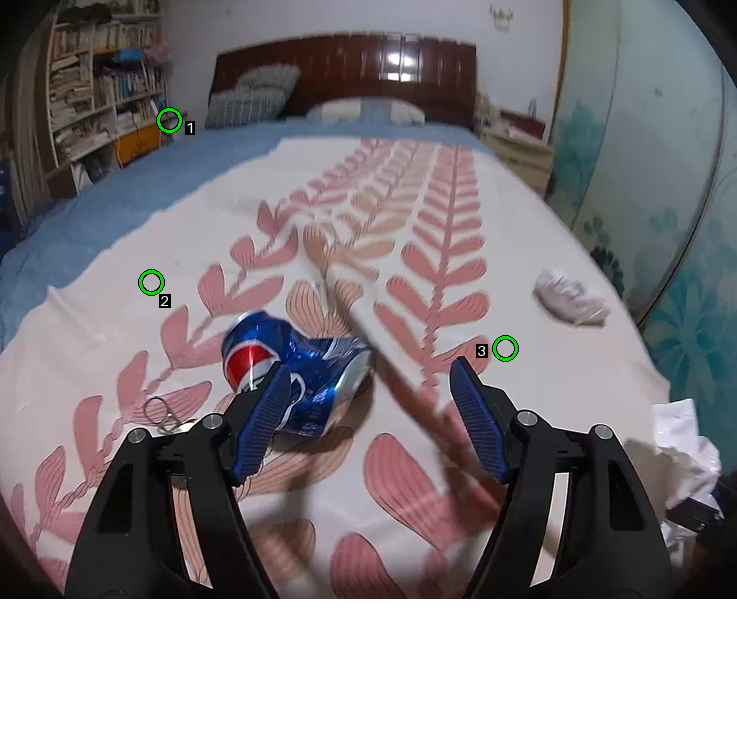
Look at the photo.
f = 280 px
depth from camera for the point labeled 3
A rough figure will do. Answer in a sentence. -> The point labeled 3 sits about 8 inches away.
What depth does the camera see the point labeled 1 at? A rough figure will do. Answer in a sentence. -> That's 56 inches.
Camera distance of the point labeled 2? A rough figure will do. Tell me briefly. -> Depth: 11 inches.
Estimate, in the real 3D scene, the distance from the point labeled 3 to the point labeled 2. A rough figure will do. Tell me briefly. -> 15 inches or so.
